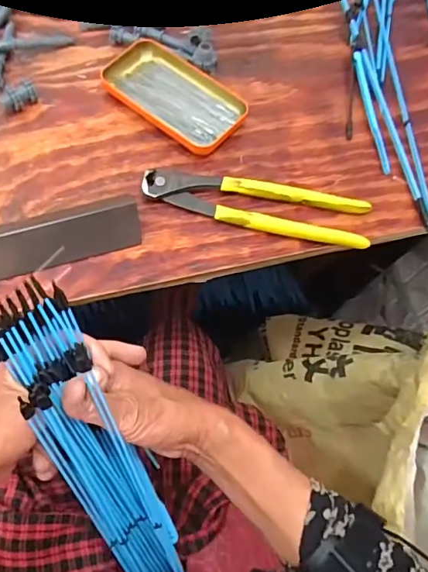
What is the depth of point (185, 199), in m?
0.421
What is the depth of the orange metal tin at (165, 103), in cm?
48.4
